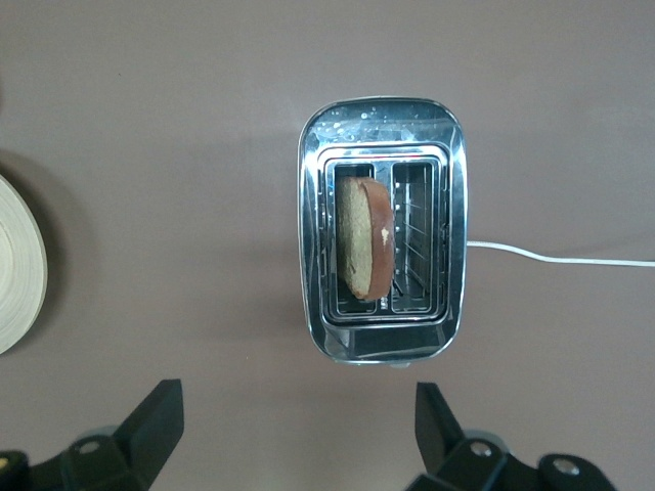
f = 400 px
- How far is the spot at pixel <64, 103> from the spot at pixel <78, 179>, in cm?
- 9.8 cm
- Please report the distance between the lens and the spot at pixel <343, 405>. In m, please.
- 0.586 m
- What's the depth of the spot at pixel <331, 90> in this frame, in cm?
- 51.3 cm
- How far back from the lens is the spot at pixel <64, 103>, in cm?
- 51.4 cm
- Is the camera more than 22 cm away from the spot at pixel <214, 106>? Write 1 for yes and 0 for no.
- 1
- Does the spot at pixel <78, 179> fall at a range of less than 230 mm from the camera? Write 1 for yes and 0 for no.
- 0
